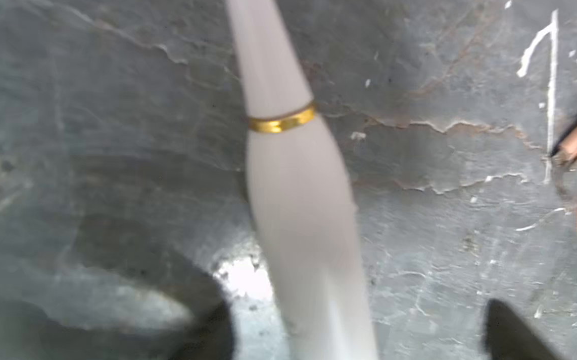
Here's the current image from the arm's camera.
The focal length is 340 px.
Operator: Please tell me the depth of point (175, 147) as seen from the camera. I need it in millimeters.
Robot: 84 millimeters
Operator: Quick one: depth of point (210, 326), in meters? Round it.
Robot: 0.10 meters
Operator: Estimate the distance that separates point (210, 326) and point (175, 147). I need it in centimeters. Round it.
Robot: 5 centimeters
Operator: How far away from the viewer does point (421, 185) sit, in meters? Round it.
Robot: 0.11 meters
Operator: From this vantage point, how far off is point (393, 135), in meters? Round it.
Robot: 0.10 meters
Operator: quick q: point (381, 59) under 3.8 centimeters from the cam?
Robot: no
